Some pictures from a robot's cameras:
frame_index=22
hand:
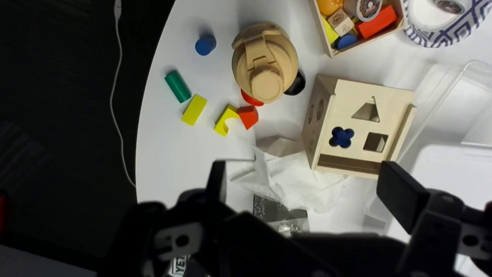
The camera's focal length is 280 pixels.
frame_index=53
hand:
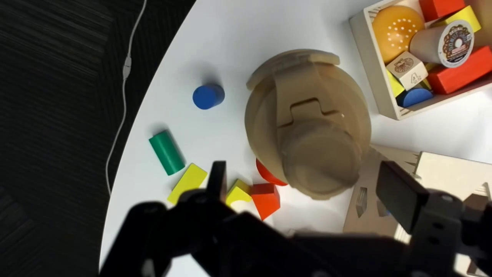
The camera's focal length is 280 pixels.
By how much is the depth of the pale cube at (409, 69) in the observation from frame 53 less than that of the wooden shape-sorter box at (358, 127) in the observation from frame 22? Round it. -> 15cm
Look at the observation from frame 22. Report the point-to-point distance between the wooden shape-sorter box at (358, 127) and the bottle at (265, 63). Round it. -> 23cm
